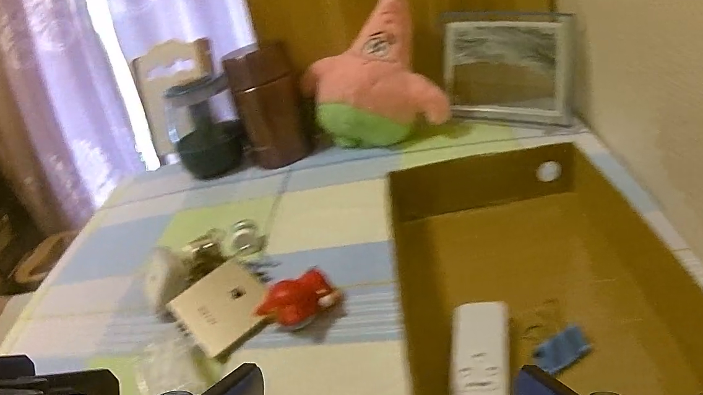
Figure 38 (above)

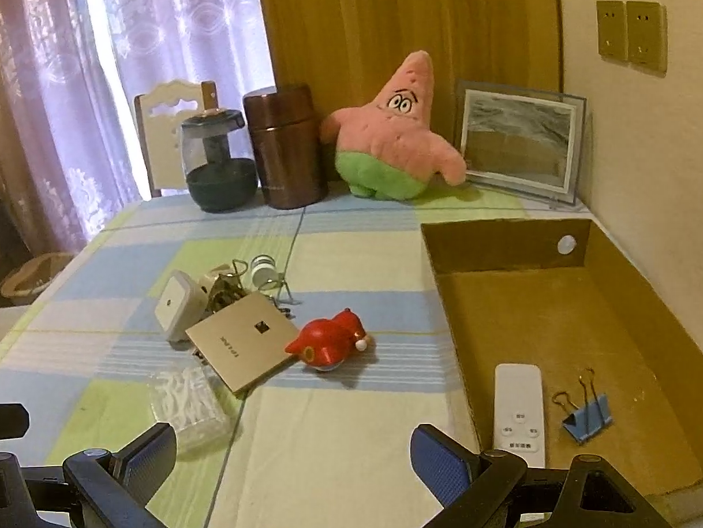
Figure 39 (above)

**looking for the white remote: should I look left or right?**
right

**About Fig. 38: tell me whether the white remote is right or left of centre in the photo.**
right

